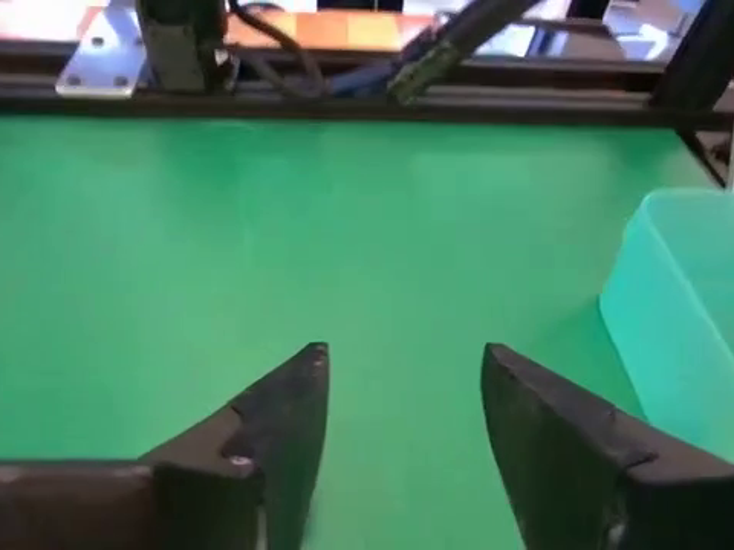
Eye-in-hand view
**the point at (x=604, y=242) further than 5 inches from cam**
yep

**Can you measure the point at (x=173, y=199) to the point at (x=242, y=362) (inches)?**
4.9 inches

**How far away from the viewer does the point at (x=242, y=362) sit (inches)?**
9.3 inches

